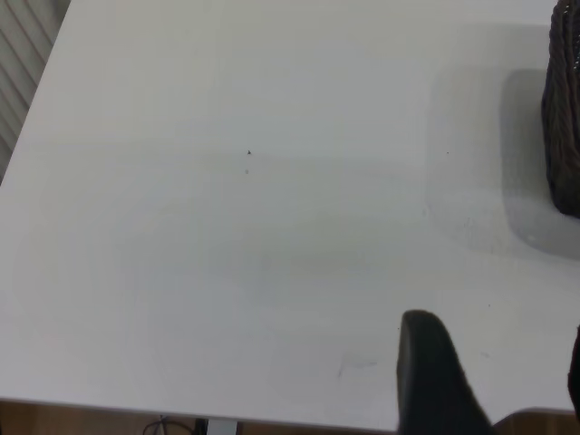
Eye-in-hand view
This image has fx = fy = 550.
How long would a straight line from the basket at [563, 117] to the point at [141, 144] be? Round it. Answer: approx 35 centimeters
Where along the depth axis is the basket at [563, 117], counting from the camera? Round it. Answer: Somewhere near 41 centimeters.
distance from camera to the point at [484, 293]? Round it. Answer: 45 centimeters or so.
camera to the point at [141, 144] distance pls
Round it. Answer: 52 centimeters or so.
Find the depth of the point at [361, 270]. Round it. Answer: 46 centimeters.
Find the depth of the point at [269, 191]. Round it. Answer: It's about 49 centimeters away.
